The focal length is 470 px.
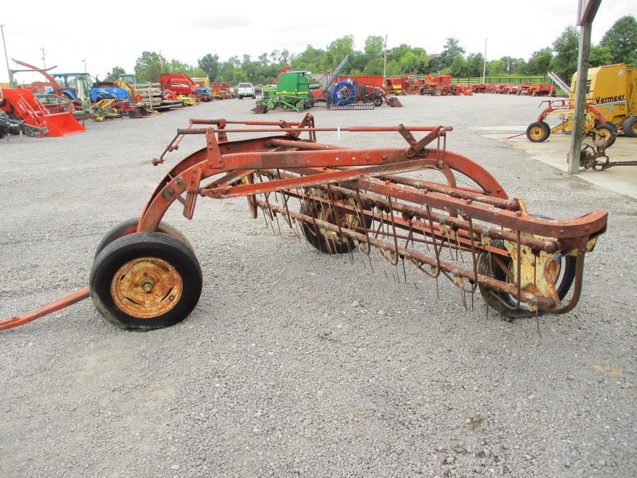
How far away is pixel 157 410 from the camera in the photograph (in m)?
2.52

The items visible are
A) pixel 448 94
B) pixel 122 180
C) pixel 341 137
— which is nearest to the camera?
pixel 122 180

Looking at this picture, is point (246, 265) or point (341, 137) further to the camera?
point (341, 137)

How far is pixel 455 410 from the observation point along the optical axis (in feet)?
8.08

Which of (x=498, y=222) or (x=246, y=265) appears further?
(x=246, y=265)

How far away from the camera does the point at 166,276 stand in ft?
10.6

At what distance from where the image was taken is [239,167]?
3131 millimetres

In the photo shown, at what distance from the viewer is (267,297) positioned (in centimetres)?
378

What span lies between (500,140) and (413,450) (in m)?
12.0

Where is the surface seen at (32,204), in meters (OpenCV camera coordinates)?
(-4.13, -0.50, 6.78)

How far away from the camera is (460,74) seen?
73.3m

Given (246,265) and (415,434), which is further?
(246,265)

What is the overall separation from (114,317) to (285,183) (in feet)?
4.81

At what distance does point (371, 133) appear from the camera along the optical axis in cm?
1428

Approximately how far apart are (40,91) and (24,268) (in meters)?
20.4

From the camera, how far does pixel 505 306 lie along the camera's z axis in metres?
3.16

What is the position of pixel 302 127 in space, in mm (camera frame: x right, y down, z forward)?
(-139, -975, 4094)

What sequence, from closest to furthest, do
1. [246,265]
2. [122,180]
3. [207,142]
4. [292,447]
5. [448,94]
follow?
1. [292,447]
2. [207,142]
3. [246,265]
4. [122,180]
5. [448,94]

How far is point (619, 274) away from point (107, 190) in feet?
22.8

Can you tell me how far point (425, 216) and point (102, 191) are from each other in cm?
609

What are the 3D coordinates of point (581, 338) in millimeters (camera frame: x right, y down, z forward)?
(1721, 652, 3062)

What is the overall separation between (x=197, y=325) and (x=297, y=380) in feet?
3.22

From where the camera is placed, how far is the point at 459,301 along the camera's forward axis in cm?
361
